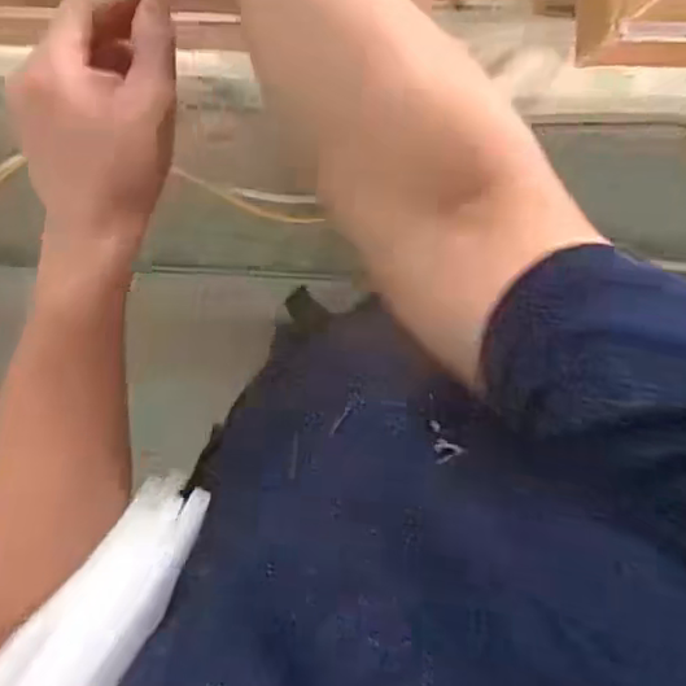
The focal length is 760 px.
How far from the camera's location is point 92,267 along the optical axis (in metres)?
0.33

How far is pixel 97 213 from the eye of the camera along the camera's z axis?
32.5 centimetres

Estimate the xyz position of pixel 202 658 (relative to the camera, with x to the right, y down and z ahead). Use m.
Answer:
(-0.055, 0.118, 0.300)

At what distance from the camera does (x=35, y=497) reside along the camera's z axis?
0.34 meters

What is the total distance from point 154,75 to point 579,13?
690mm

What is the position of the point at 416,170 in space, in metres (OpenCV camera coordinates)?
(0.028, -0.070, 0.303)

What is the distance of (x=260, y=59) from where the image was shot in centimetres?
32.3

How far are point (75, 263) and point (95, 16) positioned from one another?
0.369ft

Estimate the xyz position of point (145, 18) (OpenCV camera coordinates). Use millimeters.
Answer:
(-93, -152, 337)

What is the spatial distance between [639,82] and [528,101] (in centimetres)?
15.2

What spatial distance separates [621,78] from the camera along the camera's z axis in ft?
3.57

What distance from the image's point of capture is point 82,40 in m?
0.32

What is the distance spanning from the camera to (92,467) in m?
0.36

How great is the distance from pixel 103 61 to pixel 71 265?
9.4 centimetres

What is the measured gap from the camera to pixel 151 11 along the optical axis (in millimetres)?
338

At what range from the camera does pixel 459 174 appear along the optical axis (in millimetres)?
298

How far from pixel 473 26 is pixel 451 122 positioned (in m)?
0.70
